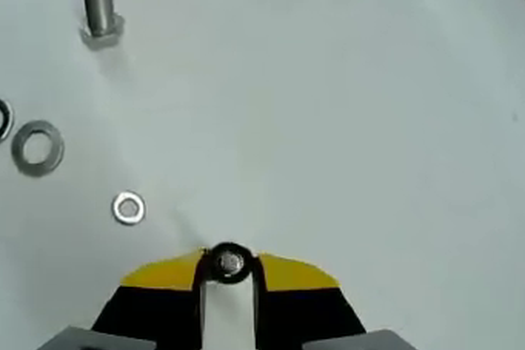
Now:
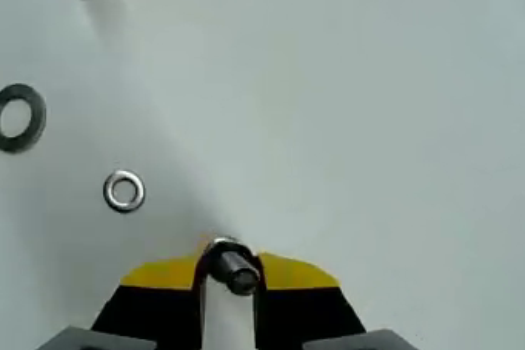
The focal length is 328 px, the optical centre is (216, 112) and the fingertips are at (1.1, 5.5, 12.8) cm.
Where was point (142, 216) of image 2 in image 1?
[144, 228]
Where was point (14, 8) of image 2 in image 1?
[32, 55]
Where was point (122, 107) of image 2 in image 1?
[126, 141]
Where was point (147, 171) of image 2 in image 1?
[149, 192]
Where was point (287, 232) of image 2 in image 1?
[284, 242]
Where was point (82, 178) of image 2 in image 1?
[93, 197]
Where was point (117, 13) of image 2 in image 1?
[122, 64]
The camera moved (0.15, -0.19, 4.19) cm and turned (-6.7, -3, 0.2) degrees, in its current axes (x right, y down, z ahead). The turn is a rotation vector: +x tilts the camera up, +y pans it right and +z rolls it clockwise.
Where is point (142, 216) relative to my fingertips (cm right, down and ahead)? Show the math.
In image 1: (144, 228)
Lens distortion: too large to triangulate
Estimated depth ≈ 13.9 cm
Right of the camera ≈ -3.3 cm
Down from the camera ≈ 4.7 cm
Offset = (right, down, depth) − fingertips = (-3.3, 4.7, 13.9) − (1.1, 5.5, 12.8) = (-4.4, -0.8, 1.1) cm
Between the fingers? maybe
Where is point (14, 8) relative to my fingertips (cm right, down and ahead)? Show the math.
In image 1: (32, 55)
Lens distortion: too large to triangulate
Estimated depth ≈ 16.5 cm
Right of the camera ≈ -12.3 cm
Down from the camera ≈ -6.3 cm
Offset = (right, down, depth) − fingertips = (-12.3, -6.3, 16.5) − (1.1, 5.5, 12.8) = (-13.4, -11.8, 3.7) cm
Between the fingers? no
